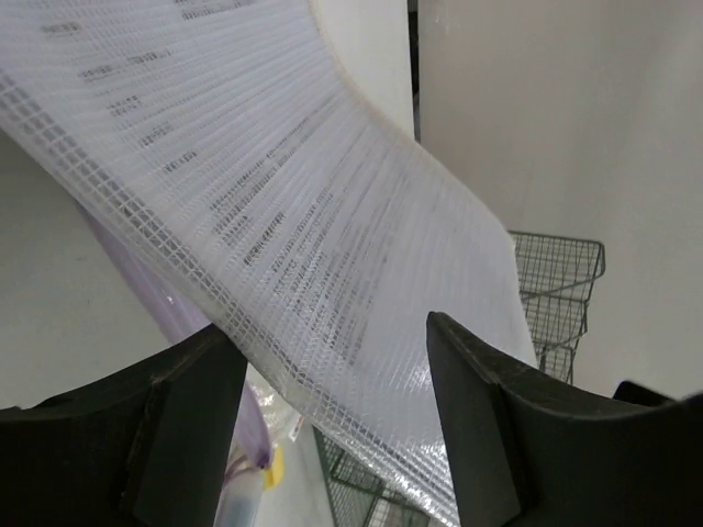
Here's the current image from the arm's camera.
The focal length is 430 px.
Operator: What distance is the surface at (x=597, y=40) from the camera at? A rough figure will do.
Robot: Maybe 19 in.
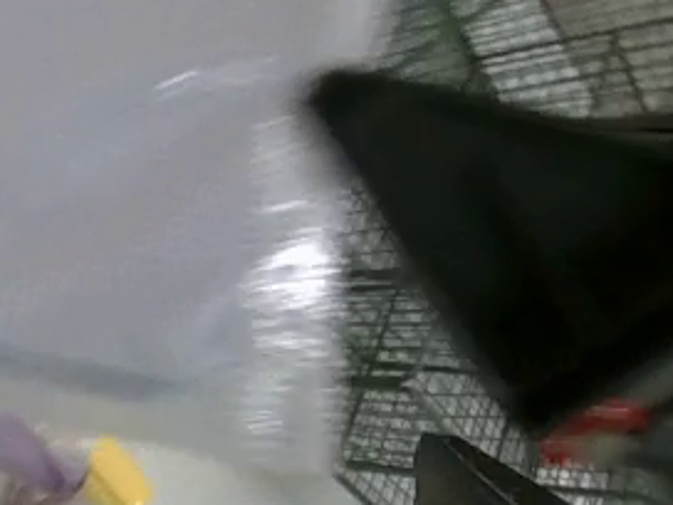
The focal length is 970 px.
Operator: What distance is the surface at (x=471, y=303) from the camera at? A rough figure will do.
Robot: Maybe 8 in.
